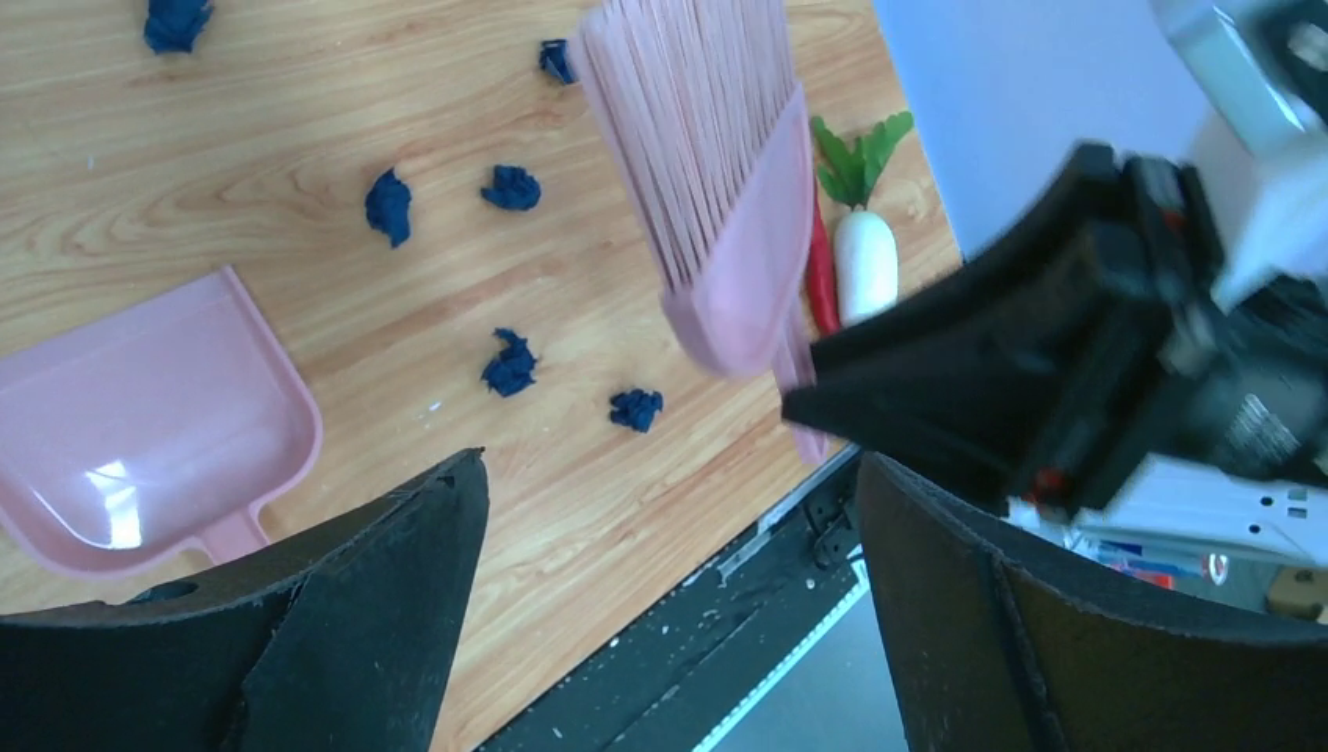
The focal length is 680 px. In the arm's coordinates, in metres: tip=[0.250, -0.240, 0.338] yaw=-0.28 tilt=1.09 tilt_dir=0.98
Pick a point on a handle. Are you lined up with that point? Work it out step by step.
Handle: at (232, 539)
Going straight down, the gripper lands at: (397, 456)
Gap right in the image ≈ -0.086 m
Gap up in the image ≈ -0.048 m
Image right, in the arm's axes = (cos(yaw), sin(yaw)) = (cos(-0.28), sin(-0.28)) = (0.961, -0.276)
Image up, in the arm's axes = (-sin(yaw), cos(yaw)) = (0.276, 0.961)
Move = gap right * image right + gap up * image up = -0.086 * (0.961, -0.276) + (-0.048) * (0.276, 0.961) = (-0.096, -0.022) m
Goal = tip + move = (0.250, -0.240) + (-0.096, -0.022) = (0.154, -0.262) m
Distance to move = sqrt((-0.096)^2 + (-0.022)^2) = 0.098 m
Lined up (within 0.02 m)? 0.098 >= 0.02, so no
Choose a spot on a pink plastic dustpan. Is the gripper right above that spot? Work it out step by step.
Pink plastic dustpan: at (163, 422)
Going straight down, the gripper lands at: (397, 456)
Gap right in the image ≈ -0.122 m
Gap up in the image ≈ 0.017 m
Image right, in the arm's axes = (cos(yaw), sin(yaw)) = (cos(-0.28), sin(-0.28)) = (0.961, -0.276)
Image up, in the arm's axes = (-sin(yaw), cos(yaw)) = (0.276, 0.961)
Move = gap right * image right + gap up * image up = -0.122 * (0.961, -0.276) + 0.017 * (0.276, 0.961) = (-0.113, 0.050) m
Goal = tip + move = (0.250, -0.240) + (-0.113, 0.050) = (0.137, -0.190) m
Distance to move = sqrt((-0.113)^2 + 0.050^2) = 0.124 m
Lined up (within 0.02 m)? 0.124 >= 0.02, so no
